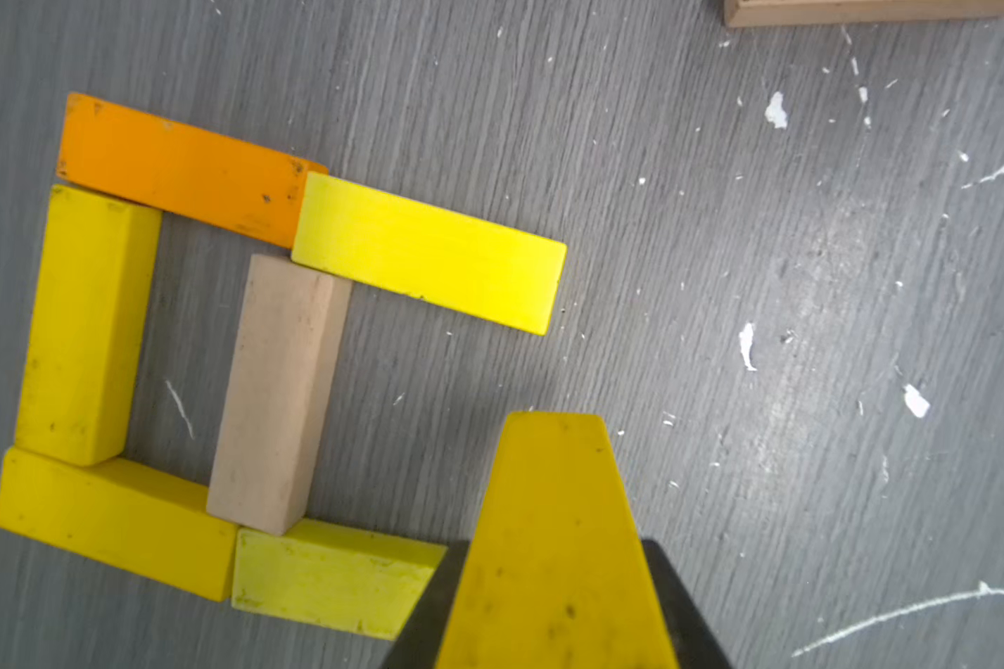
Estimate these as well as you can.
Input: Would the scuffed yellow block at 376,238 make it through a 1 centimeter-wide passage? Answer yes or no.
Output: No
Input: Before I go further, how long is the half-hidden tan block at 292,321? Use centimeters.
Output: From one end to the other, the half-hidden tan block at 292,321 is roughly 8.6 centimeters.
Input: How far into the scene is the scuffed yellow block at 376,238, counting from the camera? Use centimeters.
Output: In camera coordinates, the scuffed yellow block at 376,238 has a depth of 15.4 centimeters.
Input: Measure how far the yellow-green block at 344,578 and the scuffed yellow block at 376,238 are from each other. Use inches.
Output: In the real scene, the yellow-green block at 344,578 and the scuffed yellow block at 376,238 are separated by 4.3 inches, point to point.
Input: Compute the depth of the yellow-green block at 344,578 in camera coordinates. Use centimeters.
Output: The yellow-green block at 344,578 sits 16.2 centimeters from the camera.
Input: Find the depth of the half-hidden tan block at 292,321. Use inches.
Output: Along the camera's viewing axis, the half-hidden tan block at 292,321 is 6.2 inches out.
